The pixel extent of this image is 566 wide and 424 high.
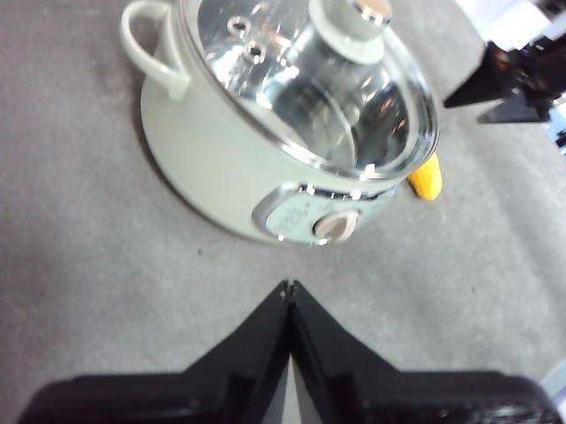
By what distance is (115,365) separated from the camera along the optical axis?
0.944 feet

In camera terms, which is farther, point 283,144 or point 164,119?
point 164,119

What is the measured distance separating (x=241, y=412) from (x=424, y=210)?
51.4cm

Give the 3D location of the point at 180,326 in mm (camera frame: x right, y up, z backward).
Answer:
(-81, -90, -321)

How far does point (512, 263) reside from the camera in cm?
57.8

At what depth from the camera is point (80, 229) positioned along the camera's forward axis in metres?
0.320

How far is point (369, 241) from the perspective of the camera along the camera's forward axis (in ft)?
1.526

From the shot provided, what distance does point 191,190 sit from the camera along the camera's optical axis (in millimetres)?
333

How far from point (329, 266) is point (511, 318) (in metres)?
0.274

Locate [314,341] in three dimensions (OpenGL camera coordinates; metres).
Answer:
(0.007, -0.029, -0.090)

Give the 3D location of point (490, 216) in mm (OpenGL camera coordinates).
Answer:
(312, -6, -609)

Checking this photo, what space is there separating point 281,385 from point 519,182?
0.732 m

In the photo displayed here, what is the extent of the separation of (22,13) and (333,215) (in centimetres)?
35.5

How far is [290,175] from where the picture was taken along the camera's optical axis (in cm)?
28.3

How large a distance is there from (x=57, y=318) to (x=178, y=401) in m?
0.277

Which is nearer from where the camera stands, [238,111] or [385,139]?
[238,111]

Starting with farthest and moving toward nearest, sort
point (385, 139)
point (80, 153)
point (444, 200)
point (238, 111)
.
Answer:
1. point (444, 200)
2. point (385, 139)
3. point (80, 153)
4. point (238, 111)

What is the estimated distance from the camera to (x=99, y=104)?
0.383 meters

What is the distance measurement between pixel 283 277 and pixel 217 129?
165 mm

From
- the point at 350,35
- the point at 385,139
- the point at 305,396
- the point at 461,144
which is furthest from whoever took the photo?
the point at 461,144

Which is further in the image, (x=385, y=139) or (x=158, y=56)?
(x=385, y=139)

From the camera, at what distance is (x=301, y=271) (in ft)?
1.313

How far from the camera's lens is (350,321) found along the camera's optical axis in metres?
0.399
